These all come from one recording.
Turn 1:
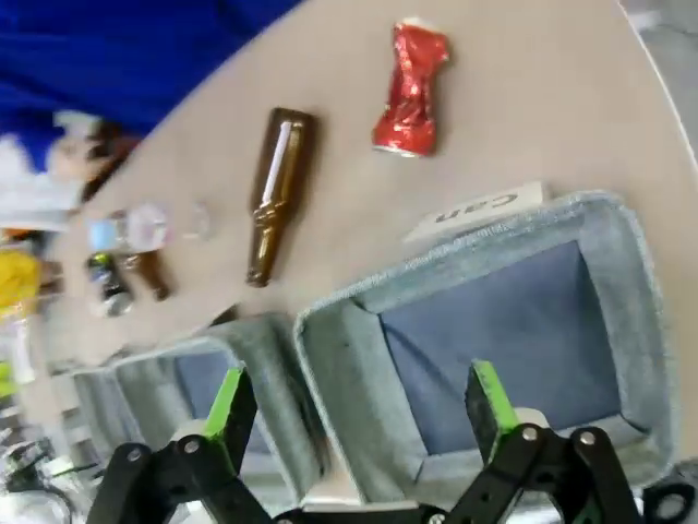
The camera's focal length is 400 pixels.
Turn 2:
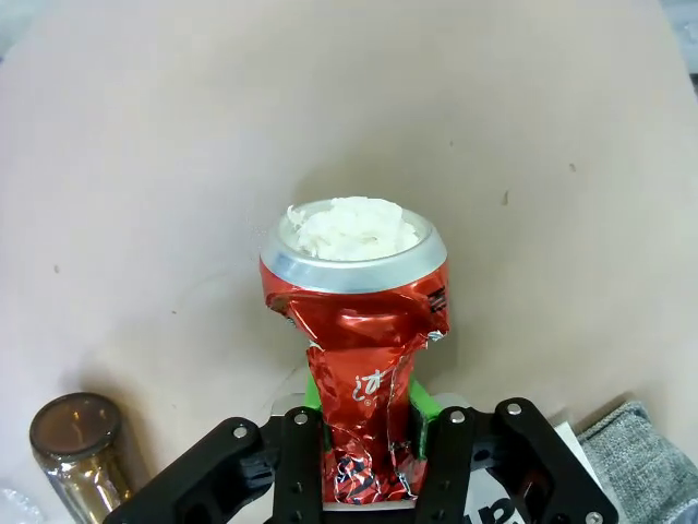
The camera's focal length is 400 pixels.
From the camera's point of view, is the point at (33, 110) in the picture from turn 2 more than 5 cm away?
Yes

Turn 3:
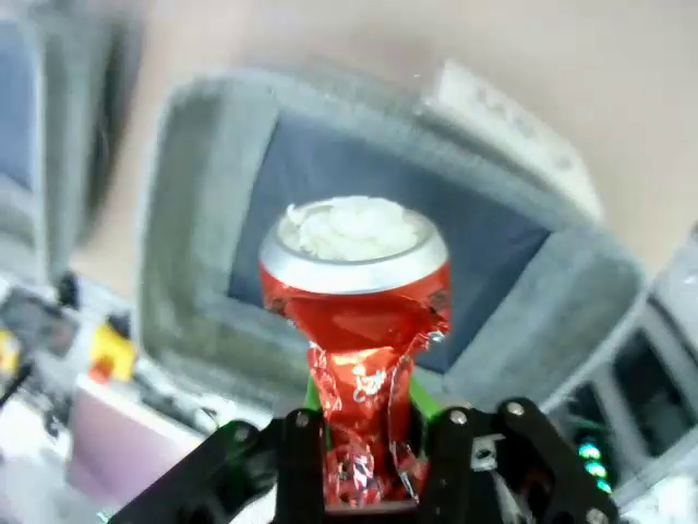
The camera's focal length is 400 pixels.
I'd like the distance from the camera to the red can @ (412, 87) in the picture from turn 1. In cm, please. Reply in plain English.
Depth: 31.1 cm.

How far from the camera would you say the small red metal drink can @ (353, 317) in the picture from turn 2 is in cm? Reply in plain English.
Maybe 10.7 cm.

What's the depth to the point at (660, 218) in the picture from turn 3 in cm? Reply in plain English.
Around 24.8 cm.

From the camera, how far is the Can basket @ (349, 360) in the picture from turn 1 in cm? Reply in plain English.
39.5 cm, roughly.

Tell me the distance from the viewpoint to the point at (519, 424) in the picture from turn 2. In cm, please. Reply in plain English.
10.0 cm, roughly.

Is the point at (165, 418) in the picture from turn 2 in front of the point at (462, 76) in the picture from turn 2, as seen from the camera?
No

